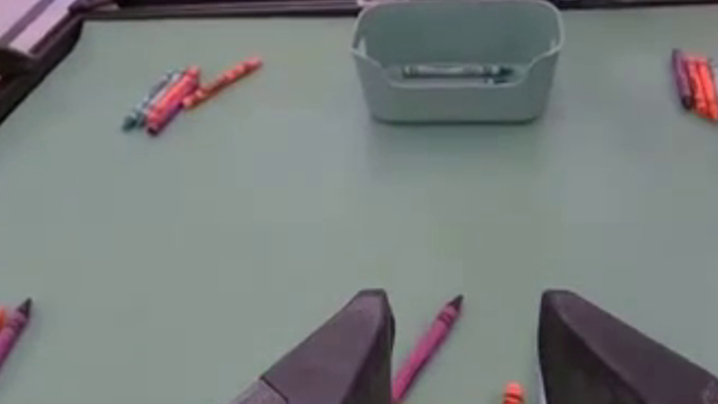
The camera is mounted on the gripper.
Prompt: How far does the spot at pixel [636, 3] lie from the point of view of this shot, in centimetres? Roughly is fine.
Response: Roughly 69 cm.

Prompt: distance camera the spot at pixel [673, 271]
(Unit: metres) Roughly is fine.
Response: Roughly 0.41 m.

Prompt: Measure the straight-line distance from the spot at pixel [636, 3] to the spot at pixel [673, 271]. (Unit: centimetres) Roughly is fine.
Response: Roughly 38 cm.

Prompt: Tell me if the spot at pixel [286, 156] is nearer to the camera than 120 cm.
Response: Yes.

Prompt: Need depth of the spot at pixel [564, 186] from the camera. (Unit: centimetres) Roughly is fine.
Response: Roughly 48 cm.

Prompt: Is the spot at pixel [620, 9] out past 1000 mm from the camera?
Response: No.

